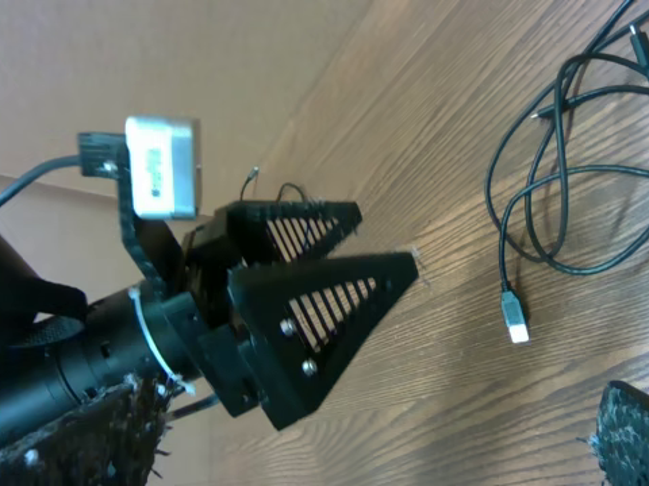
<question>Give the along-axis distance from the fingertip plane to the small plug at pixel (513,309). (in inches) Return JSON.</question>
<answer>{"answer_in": 8.5}</answer>
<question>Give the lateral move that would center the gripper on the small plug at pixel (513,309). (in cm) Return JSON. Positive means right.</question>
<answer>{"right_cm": 9.6}</answer>
